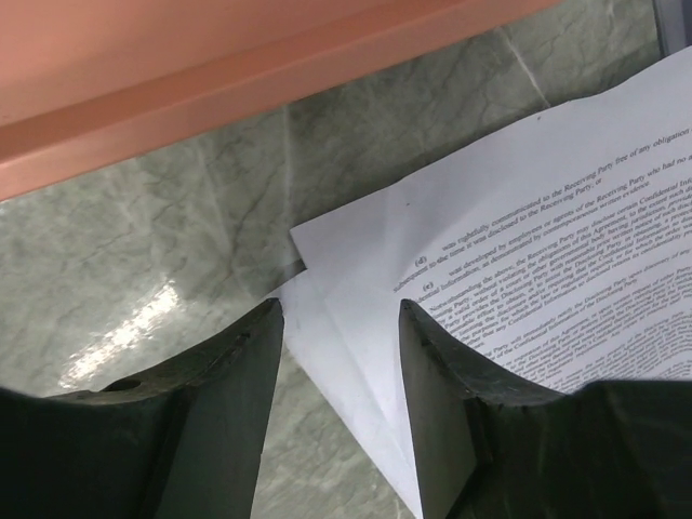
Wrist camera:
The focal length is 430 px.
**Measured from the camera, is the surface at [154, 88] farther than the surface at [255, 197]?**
No.

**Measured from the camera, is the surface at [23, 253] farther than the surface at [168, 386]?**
Yes.

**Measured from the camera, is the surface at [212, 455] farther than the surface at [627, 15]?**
No.

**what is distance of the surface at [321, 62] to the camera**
The surface at [321, 62] sits about 0.086m away.

